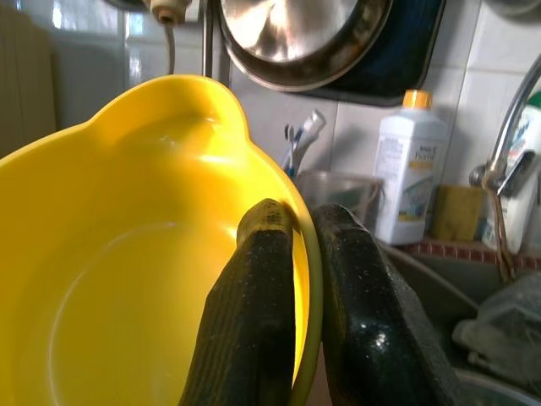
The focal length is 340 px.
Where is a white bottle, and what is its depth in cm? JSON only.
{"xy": [412, 145], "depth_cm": 47.0}
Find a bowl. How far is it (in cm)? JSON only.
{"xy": [122, 206], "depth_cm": 14.2}
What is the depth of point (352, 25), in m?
0.46
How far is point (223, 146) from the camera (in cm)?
13.8
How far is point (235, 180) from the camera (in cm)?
13.8
